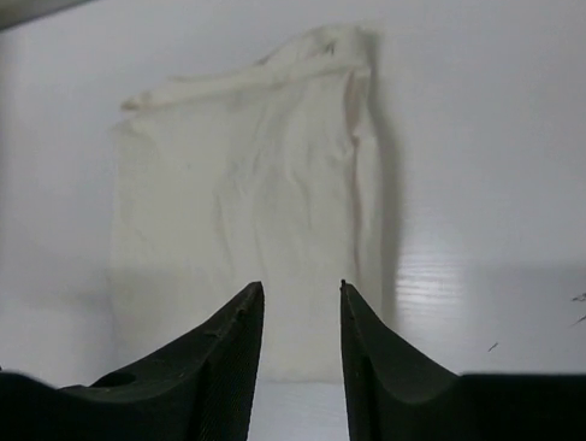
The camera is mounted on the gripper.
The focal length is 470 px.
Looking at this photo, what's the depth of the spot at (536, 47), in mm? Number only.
291
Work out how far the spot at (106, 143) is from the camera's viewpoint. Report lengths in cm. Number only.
46.7
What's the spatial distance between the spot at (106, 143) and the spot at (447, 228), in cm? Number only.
33.3
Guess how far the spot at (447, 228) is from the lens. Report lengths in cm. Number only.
30.7
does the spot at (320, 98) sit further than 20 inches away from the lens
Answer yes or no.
no
